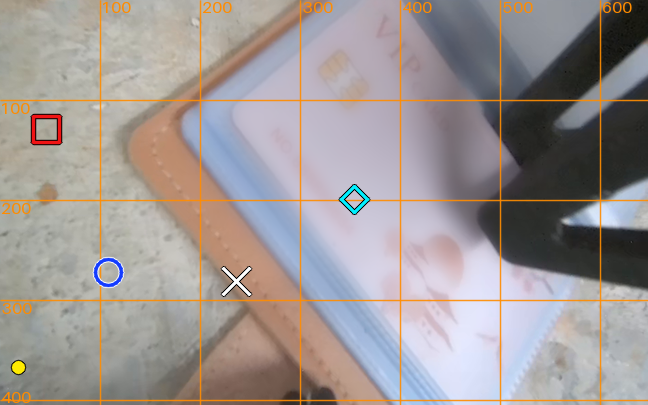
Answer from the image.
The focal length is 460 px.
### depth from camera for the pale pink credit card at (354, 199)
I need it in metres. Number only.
0.104

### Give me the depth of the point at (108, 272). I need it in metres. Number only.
0.086

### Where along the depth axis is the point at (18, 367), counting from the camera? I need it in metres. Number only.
0.080

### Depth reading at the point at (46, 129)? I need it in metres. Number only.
0.084

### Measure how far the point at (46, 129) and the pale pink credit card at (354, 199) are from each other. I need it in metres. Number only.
0.063

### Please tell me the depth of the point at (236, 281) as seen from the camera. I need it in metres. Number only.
0.094

